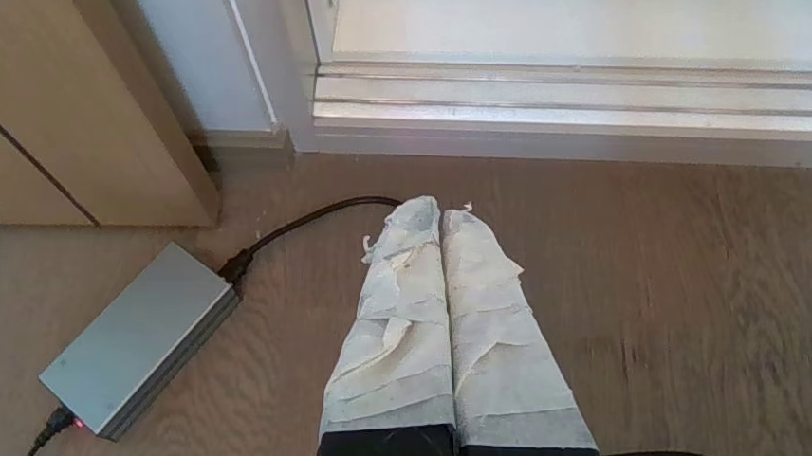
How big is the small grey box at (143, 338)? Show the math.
Real size ≈ 20.7 cm
Edges: (73, 412), (210, 270)
Apparent size = sqrt((210 - 73)^2 + (412 - 270)^2) = 197 px
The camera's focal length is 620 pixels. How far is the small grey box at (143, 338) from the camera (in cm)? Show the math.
Depth = focal length * real size / apparent size = 620 * 20.7 / 197 = 65.1 cm
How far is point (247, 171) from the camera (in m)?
0.844
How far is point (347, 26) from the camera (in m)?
0.854
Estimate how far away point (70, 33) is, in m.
0.475
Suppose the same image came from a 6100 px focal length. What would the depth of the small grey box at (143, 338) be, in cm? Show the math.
Depth = focal length * real size / apparent size = 6100 * 20.7 / 197 = 641.0 cm
